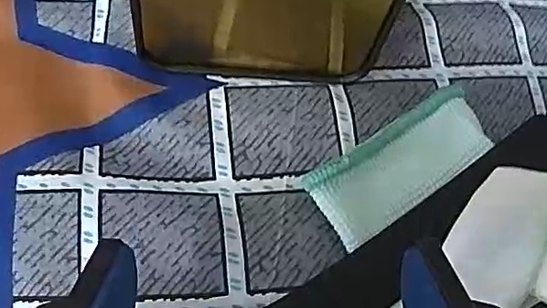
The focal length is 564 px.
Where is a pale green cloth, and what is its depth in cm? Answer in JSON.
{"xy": [397, 169], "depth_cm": 18.1}
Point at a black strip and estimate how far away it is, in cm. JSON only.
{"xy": [371, 277], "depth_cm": 16.2}
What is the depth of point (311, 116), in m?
0.195
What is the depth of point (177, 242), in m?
0.166
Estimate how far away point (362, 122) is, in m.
0.197
